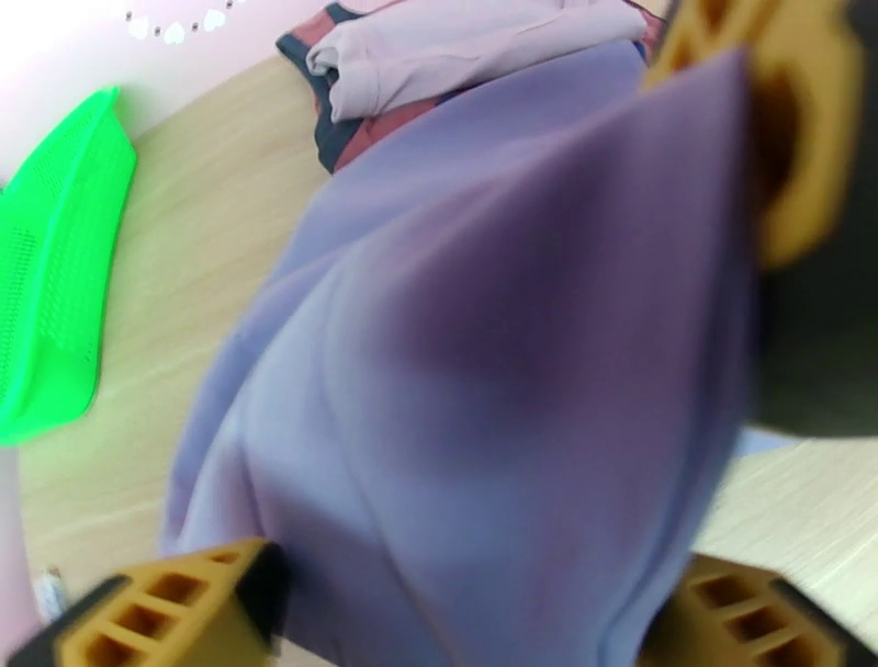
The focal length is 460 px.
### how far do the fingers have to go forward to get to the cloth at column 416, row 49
Still 280mm.

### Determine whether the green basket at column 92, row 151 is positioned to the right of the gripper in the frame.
No.

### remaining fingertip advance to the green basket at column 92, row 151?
Close to 269mm.

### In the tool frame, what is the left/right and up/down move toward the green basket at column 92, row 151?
The gripper should go 309mm to the left and 105mm up.

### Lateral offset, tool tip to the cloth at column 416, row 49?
About 20mm to the left, I think.

